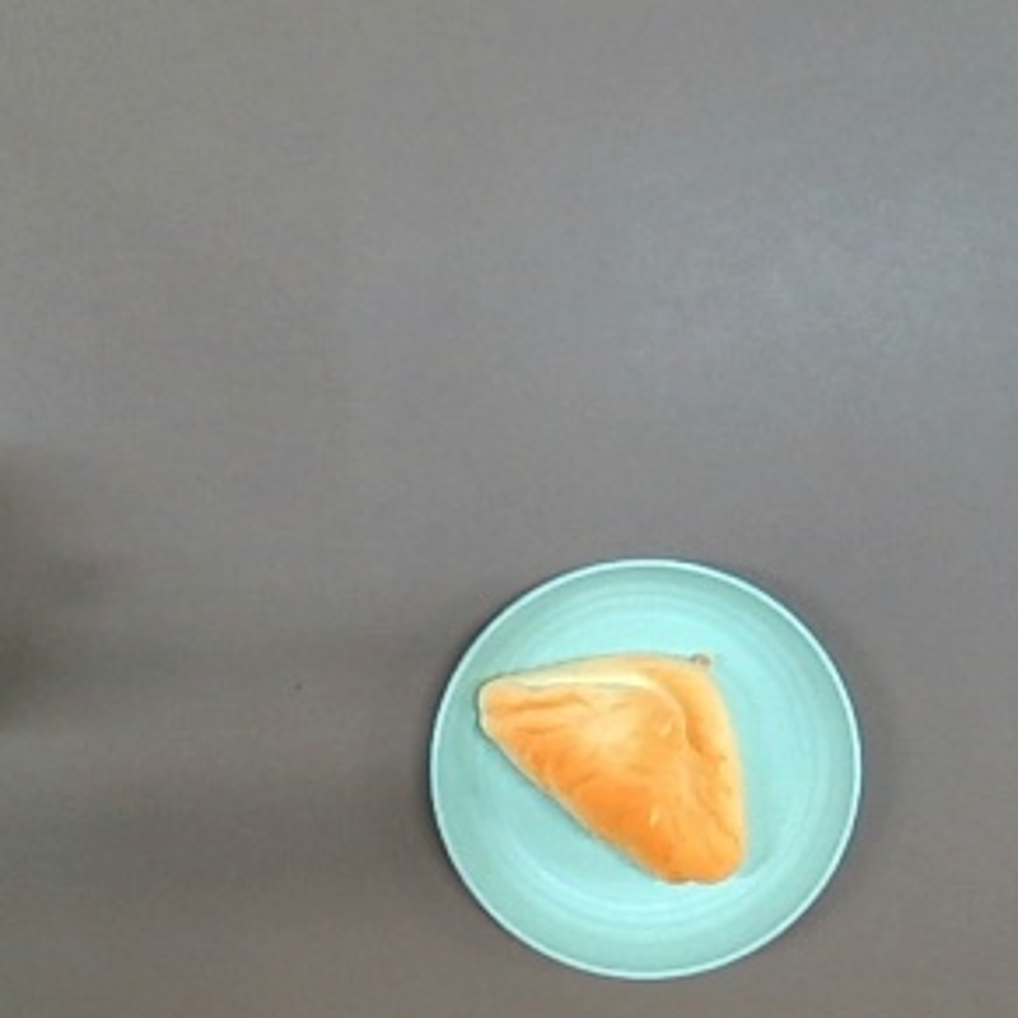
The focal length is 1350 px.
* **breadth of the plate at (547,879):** 20.1 centimetres
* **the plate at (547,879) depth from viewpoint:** 64.7 centimetres
